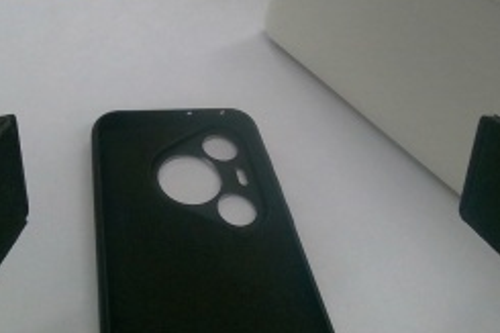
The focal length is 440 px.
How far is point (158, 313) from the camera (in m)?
0.155
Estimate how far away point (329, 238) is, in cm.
19.1
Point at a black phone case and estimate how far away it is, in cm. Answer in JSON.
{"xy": [203, 248], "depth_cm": 17.5}
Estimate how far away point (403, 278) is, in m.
0.182
